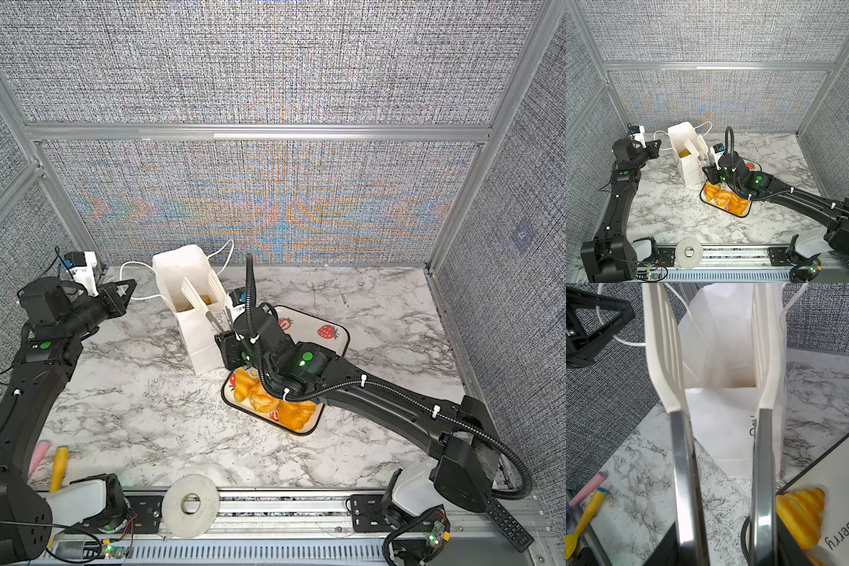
Prompt: Tell me whether the tray @ <838, 474> sits left of the fingers.
a) Yes
b) No
Response: b) No

